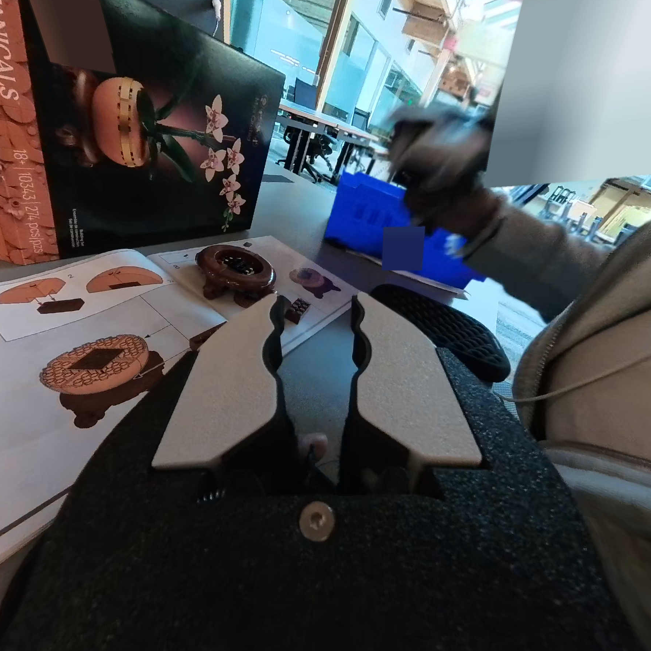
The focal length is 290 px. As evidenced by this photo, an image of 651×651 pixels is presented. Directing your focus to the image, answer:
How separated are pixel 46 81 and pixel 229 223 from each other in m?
0.21

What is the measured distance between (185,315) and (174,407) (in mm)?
182

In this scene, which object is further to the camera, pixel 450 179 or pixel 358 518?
pixel 450 179

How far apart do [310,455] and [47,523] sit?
0.12m

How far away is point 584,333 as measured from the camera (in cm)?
24.1

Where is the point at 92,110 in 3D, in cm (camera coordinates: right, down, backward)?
(-16.8, -15.5, -20.3)

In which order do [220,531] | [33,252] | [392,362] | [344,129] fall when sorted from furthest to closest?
[344,129] > [33,252] > [392,362] > [220,531]

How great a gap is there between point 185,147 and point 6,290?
0.19 metres

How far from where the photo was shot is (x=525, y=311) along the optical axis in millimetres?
2961

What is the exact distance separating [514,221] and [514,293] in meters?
0.09

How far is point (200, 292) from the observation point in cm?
27.6

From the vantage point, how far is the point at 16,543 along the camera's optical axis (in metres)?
0.12

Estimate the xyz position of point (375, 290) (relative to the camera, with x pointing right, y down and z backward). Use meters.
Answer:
(0.068, -0.049, -0.406)

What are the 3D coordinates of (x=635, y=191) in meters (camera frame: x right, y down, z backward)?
(4.577, -1.988, -4.429)

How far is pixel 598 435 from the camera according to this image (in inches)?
7.62

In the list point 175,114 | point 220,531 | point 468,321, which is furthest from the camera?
point 468,321

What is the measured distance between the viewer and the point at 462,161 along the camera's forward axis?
0.718ft

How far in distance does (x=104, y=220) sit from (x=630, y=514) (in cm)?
41.1

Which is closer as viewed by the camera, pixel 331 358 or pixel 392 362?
pixel 392 362

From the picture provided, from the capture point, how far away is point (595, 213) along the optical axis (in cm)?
464.4

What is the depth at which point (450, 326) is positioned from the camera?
381 millimetres

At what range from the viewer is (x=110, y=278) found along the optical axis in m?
0.24
